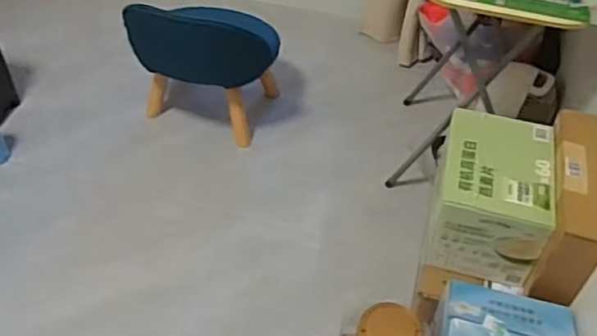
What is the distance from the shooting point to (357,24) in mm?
2196

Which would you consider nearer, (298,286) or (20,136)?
(298,286)

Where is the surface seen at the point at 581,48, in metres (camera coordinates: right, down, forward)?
(0.743, -0.313, 1.632)

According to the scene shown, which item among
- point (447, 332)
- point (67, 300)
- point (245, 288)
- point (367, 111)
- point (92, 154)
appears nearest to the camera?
point (447, 332)

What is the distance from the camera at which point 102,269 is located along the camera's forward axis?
160.3cm

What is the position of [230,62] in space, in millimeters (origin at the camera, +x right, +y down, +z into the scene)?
(-197, -303, 1788)

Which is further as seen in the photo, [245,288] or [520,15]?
[245,288]

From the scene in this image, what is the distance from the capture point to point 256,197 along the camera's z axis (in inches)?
75.10

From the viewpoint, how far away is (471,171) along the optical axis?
49.31 inches

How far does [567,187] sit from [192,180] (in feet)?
3.62

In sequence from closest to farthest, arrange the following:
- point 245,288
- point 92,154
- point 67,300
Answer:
point 67,300 < point 245,288 < point 92,154

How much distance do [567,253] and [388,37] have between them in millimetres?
1183

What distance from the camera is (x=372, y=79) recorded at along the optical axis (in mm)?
2141

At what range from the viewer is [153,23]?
68.54 inches

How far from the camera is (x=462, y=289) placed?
4.043 feet

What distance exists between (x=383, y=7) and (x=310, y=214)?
75.9 centimetres

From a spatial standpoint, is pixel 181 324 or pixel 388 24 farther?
pixel 388 24

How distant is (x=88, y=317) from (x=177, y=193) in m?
0.52

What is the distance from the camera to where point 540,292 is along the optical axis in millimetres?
1236

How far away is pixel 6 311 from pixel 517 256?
1.13m

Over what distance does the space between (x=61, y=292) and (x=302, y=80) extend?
3.580 feet

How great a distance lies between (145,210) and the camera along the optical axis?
182.3cm

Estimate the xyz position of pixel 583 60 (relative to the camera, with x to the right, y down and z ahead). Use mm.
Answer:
(743, -281, 1623)
